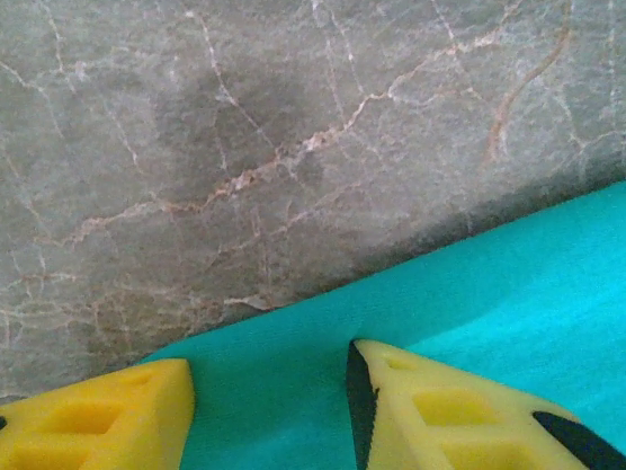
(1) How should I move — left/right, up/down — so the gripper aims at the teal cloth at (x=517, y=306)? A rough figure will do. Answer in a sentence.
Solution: The planar move that aligns the end effector with the teal cloth is 0.05 m right and 0.01 m up.
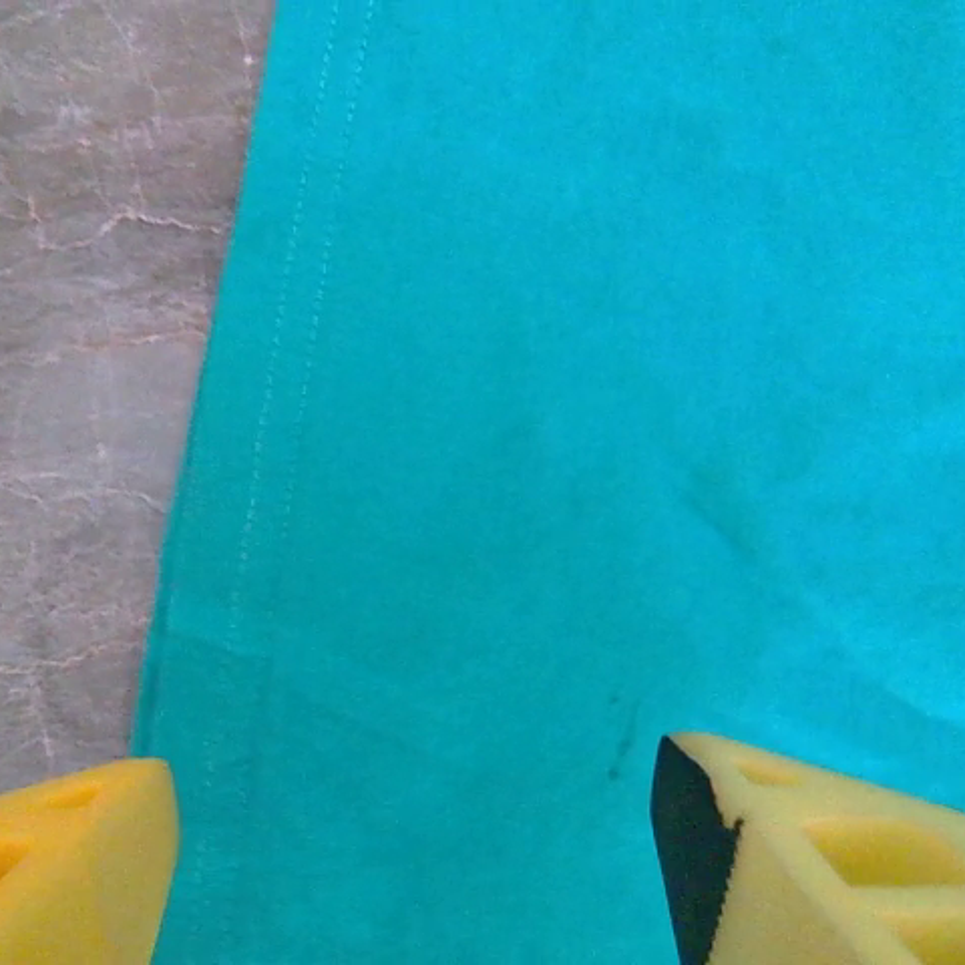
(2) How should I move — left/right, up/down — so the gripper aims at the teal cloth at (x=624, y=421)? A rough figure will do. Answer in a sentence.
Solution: The planar move that aligns the end effector with the teal cloth is 0.04 m right and 0.02 m up.
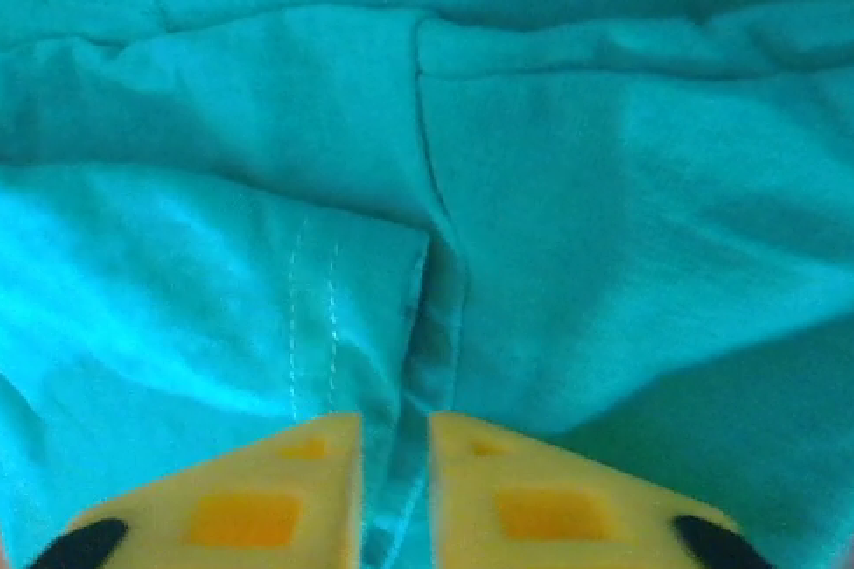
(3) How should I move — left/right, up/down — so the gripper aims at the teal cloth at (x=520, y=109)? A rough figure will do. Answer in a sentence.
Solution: The planar move that aligns the end effector with the teal cloth at (x=520, y=109) is 0.02 m right and 0.04 m up.
